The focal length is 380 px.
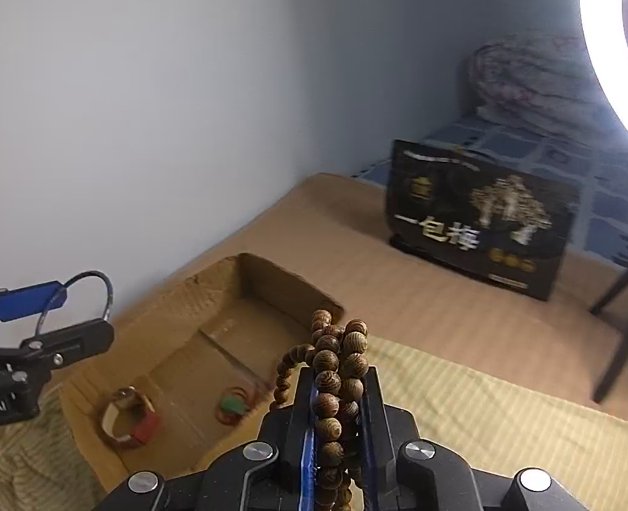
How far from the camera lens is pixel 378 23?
659mm

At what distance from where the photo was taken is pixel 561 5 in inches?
33.62

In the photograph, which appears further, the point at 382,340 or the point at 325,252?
the point at 325,252

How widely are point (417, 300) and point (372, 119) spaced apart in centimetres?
47.4

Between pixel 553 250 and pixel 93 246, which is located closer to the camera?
pixel 553 250

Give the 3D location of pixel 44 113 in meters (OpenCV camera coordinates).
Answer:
(-0.307, -0.166, 0.324)

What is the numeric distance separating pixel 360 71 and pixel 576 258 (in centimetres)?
51.8

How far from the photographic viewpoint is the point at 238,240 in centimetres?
55.7

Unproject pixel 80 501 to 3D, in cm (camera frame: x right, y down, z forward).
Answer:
(-22.7, 22.4, 24.6)

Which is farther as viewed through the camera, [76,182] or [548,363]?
[76,182]

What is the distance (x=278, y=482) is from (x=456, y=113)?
1.15 m

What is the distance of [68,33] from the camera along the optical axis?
0.30 meters

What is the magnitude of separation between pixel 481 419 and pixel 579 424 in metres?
0.10

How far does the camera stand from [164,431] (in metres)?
0.30

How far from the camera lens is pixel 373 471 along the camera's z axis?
6.7 centimetres

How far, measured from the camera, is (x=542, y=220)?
1.142ft

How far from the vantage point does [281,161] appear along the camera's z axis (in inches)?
24.27
